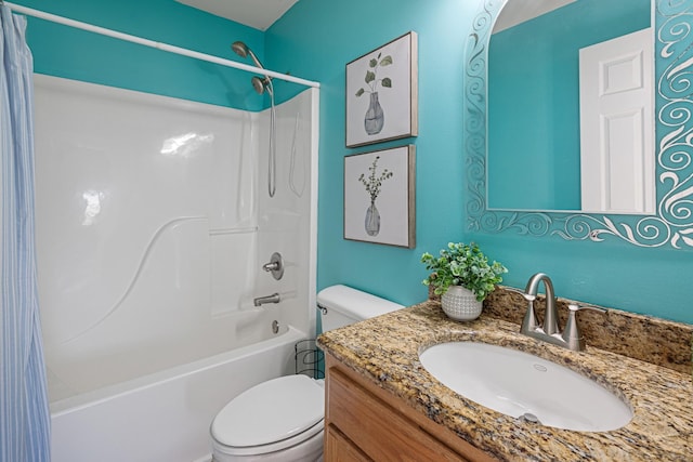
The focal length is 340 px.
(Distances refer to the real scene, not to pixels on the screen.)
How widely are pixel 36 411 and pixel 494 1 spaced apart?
1980mm

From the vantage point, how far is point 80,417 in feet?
4.00

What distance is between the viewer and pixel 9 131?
1108 millimetres

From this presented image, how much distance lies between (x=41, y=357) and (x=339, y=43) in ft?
5.93

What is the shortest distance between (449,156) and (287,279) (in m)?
1.27

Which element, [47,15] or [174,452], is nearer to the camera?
[47,15]

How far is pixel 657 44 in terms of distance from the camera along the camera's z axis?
758 millimetres

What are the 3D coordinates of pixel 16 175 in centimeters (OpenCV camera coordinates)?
(-111, -19, 114)

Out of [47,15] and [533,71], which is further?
[47,15]

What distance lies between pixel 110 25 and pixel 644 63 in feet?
7.93

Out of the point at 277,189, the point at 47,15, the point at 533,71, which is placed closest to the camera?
the point at 533,71

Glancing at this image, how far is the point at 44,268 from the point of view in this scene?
1725 millimetres

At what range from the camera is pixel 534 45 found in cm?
98

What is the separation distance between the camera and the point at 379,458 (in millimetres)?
720

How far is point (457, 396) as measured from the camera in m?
0.62

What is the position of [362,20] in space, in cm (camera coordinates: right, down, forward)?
(7, -98, 156)

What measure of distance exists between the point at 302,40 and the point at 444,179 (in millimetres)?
1384

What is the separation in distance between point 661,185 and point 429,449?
765 millimetres

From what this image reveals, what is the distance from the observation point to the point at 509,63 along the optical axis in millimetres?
1028

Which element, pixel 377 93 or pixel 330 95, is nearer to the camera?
pixel 377 93

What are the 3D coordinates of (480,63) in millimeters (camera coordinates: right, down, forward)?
(433, -544, 1091)

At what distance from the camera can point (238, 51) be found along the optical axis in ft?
6.31

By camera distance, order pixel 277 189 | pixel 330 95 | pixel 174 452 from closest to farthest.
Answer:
pixel 174 452 → pixel 330 95 → pixel 277 189
